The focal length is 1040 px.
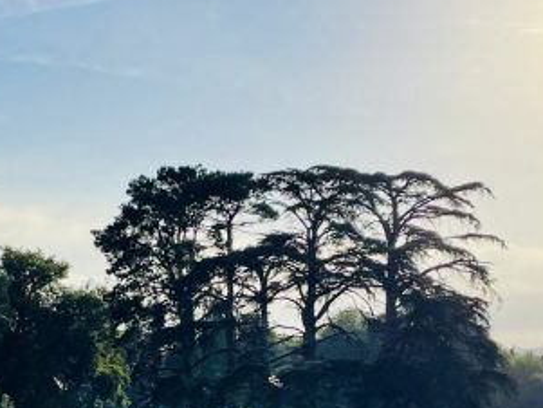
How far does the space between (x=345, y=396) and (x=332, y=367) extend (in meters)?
1.44

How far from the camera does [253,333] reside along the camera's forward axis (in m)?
47.6

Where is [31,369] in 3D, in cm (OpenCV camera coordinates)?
(-1636, 1129, 6942)

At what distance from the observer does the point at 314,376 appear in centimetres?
4143

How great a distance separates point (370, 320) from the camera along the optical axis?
43.2 meters

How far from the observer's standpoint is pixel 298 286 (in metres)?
47.9

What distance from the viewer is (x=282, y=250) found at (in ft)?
154

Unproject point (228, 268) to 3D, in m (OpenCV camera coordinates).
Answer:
(-2.04, 3.00, 48.26)

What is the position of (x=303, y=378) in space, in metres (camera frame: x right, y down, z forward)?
(1.26, 6.96, 41.57)

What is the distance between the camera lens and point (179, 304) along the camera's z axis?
50.6 metres

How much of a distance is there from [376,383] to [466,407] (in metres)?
3.43

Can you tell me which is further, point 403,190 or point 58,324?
point 58,324

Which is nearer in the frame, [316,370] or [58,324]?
[316,370]

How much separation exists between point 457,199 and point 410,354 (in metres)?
6.79

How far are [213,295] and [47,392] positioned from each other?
26.3 meters

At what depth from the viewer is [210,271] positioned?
159 ft

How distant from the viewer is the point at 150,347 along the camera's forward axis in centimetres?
5023

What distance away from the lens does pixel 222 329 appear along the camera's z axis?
49804mm

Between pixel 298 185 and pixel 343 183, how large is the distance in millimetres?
2483

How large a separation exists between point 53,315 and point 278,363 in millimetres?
29273
